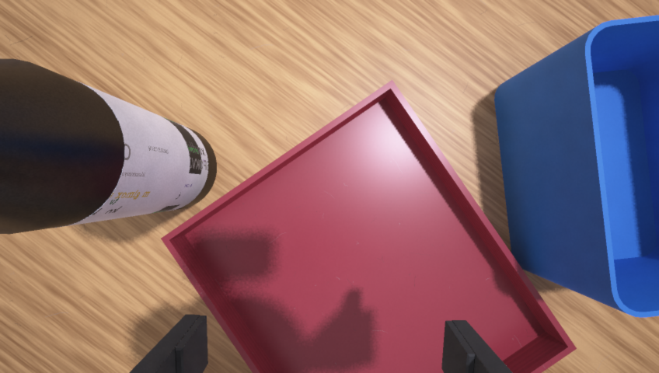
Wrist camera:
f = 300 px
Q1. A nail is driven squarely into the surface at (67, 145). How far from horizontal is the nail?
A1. ~27°.

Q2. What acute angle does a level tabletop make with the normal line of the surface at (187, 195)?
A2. ~0°.

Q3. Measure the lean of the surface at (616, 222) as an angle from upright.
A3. ~90°.

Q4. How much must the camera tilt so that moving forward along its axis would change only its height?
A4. ~0°.

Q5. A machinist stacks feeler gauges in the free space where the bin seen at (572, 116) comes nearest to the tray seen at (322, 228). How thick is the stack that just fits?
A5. ~7 mm.

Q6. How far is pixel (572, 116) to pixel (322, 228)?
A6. ~149 mm.

